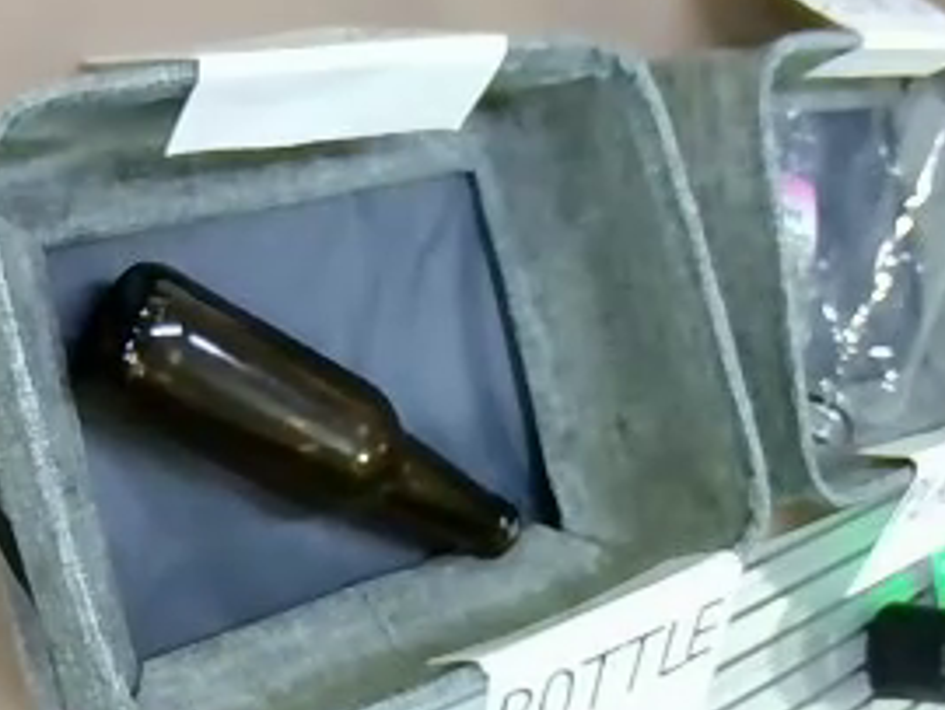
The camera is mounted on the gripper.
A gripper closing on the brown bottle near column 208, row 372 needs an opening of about 51 millimetres.
